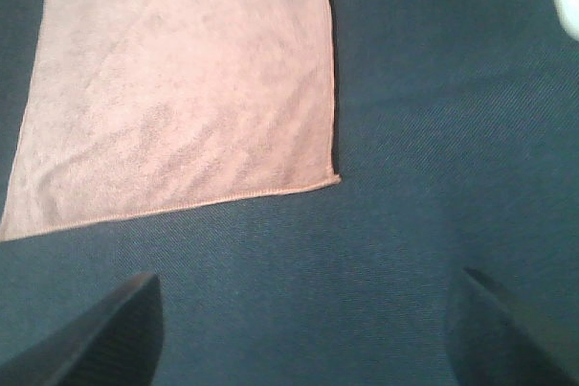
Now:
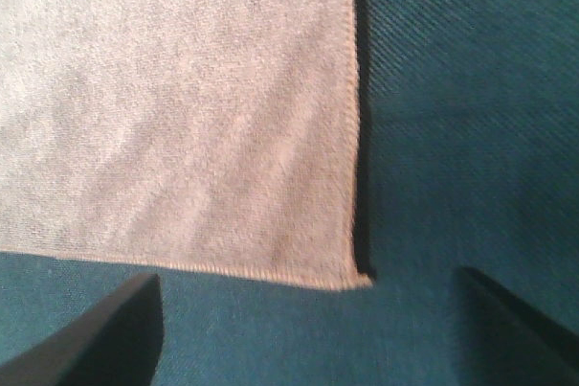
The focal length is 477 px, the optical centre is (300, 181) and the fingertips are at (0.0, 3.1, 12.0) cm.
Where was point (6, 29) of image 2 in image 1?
[114, 87]
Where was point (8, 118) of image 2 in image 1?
[102, 136]
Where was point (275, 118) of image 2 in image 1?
[290, 111]
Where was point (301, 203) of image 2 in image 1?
[303, 149]
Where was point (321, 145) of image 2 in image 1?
[315, 119]
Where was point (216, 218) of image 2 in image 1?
[250, 166]
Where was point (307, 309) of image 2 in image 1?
[303, 205]
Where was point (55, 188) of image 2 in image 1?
[132, 172]
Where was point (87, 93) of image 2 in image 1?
[170, 115]
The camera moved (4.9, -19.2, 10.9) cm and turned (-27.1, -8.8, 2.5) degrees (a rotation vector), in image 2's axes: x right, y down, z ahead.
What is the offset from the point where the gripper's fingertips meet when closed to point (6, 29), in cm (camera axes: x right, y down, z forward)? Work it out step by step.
Same point in image 1: (114, 87)
Lens distortion: small
Without the rotation = (114, 87) rotated by (27.1, 8.8, -2.5) degrees = (153, -172)
Parallax in y = -172 - 29 = -201 px
Pixels from centre = -172 - 181 = -353 px
Depth = (focal length · move down - pixels from centre · move ahead) / parallax = (477 · (-19.2) - (-353) · 10.9) / (-201) = (-9158.4 - (-3847.7)) / (-201) = -5310.7 / (-201) = 26.4 cm
Right of the camera ≈ -16.1 cm
Down from the camera ≈ -8.3 cm
From the fingertips = (right, down, depth) - fingertips = (-16.1, -8.3, 26.4) - (0.0, 3.1, 12.0) = (-16.1, -11.4, 14.4) cm
Between the fingers? no
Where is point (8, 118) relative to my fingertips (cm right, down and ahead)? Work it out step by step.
Same point in image 1: (102, 136)
Lens distortion: small
Without the rotation = (102, 136) rotated by (27.1, 8.8, -2.5) degrees = (152, -104)
Parallax in y = -104 - 118 = -222 px
Pixels from centre = -104 - 181 = -285 px
Depth = (focal length · move down - pixels from centre · move ahead) / parallax = (477 · (-19.2) - (-285) · 10.9) / (-222) = (-9158.4 - (-3106.5)) / (-222) = -6051.9 / (-222) = 27.3 cm
Right of the camera ≈ -16.5 cm
Down from the camera ≈ -3.6 cm
From the fingertips = (right, down, depth) - fingertips = (-16.5, -3.6, 27.3) - (0.0, 3.1, 12.0) = (-16.5, -6.7, 15.3) cm
Between the fingers? no
